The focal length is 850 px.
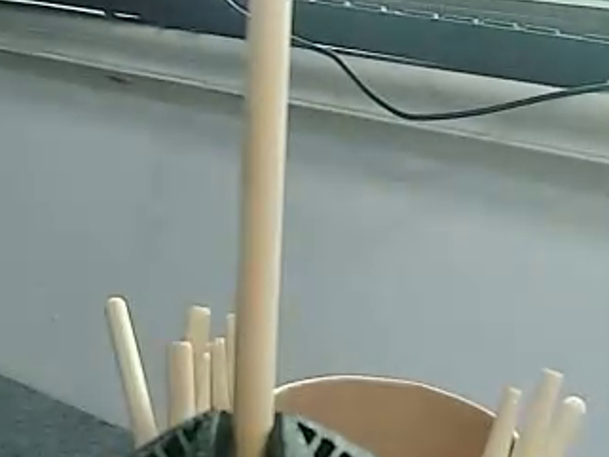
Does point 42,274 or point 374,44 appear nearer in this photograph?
point 374,44

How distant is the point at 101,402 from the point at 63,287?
0.329 ft

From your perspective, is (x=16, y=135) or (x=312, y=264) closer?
(x=312, y=264)

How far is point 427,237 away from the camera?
0.529m

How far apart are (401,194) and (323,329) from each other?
112mm

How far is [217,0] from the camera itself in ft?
1.905

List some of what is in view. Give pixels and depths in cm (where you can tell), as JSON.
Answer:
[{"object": "wall", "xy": [549, 281], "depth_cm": 49.0}, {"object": "held chopstick", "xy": [260, 186]}]

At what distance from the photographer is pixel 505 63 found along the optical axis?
476 mm

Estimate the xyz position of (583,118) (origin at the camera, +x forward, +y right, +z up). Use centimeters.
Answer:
(45.4, 14.8, 5.8)

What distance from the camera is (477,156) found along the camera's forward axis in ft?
1.654

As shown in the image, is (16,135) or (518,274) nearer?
(518,274)

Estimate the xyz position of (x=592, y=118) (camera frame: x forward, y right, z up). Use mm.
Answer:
(451, 152, 58)

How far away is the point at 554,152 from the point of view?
0.467 meters

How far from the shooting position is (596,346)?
0.480 metres

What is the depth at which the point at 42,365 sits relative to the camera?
2.414 feet

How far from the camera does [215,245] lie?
617mm

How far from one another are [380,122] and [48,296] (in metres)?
0.343

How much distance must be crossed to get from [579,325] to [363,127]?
7.07 inches
